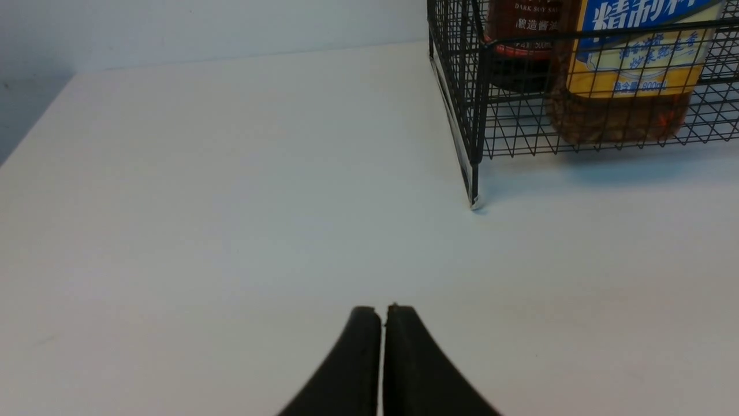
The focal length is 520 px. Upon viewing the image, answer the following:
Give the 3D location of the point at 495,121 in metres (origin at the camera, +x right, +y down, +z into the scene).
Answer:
(0.100, -0.075, 0.422)

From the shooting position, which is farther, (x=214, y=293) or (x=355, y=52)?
(x=355, y=52)

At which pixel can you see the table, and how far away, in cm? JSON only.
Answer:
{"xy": [173, 173], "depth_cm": 41.2}

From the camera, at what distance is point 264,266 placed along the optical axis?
0.331 m

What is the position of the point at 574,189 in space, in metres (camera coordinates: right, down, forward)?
(0.143, -0.018, 0.369)

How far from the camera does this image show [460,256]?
12.91 inches

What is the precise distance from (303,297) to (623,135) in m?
0.243

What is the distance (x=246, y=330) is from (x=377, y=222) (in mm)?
114

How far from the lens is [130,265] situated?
1.112ft

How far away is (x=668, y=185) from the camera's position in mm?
366

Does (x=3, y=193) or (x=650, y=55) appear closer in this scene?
(x=650, y=55)

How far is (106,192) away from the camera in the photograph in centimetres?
39.9

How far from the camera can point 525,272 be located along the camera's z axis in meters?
0.315

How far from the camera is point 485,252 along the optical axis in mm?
329

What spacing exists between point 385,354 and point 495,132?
345mm

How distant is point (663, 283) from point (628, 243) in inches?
1.34

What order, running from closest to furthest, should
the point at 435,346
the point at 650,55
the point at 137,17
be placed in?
the point at 435,346, the point at 650,55, the point at 137,17

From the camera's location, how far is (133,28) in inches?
20.78
